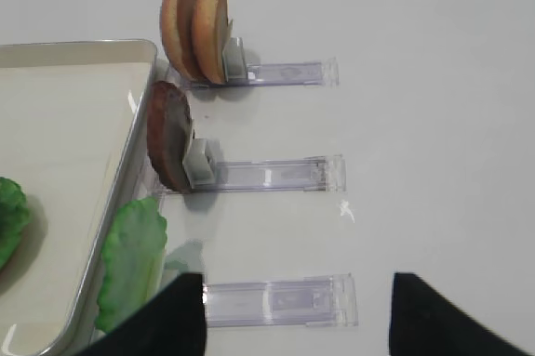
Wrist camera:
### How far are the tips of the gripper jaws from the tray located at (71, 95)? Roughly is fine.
It measures 38 centimeters.

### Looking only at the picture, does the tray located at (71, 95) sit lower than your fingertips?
No.

